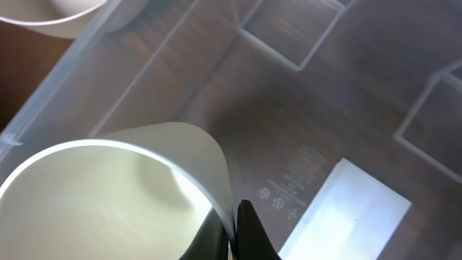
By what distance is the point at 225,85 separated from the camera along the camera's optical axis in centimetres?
24.1

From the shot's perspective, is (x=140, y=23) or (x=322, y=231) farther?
(x=322, y=231)

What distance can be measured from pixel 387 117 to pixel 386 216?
8.7 centimetres

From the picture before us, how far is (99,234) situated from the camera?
0.400 feet

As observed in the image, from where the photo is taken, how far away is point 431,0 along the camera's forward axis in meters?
0.242

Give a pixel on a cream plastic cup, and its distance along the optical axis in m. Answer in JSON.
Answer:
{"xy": [95, 200], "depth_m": 0.125}

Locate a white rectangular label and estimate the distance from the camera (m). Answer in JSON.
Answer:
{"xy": [351, 211], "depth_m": 0.226}

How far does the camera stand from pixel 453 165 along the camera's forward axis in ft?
0.747

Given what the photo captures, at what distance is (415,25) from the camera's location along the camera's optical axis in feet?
0.788

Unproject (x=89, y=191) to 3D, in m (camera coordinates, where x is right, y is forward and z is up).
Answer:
(-0.067, 0.121, -0.029)

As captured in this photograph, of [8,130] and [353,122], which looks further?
[353,122]

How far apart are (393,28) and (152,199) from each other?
10.09 inches

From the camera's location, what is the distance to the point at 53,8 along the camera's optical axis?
0.812 ft

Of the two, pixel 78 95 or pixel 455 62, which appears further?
pixel 455 62

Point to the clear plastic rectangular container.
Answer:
(216, 89)

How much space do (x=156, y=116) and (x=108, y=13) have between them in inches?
5.39

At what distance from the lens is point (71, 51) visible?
0.356 feet

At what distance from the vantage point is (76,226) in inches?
4.52

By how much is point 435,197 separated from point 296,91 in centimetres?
15.2

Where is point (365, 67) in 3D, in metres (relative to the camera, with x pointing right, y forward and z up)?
(0.124, 0.238, 0.057)
